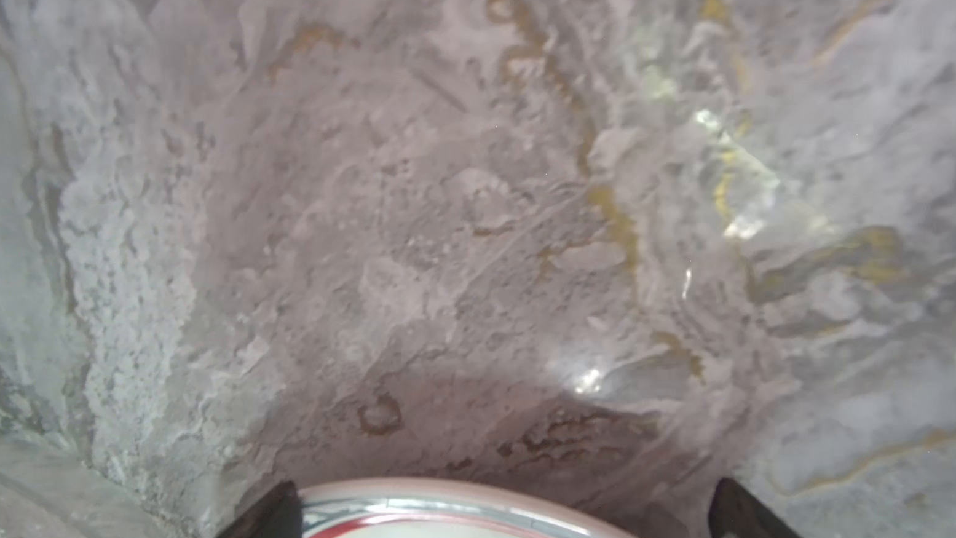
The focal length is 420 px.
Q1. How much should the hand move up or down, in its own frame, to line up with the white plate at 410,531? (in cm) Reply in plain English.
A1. The gripper's vertical error to the white plate at 410,531, expressed in its own frame, is 2.7 cm down.

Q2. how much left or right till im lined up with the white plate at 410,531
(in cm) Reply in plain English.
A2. The arm's lateral step to align the jaws with the white plate at 410,531 is 2.5 cm to the left.

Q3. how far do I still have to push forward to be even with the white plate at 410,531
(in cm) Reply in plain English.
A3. Along where the gripper points, the separation between its tips and the white plate at 410,531 is 1.2 cm.

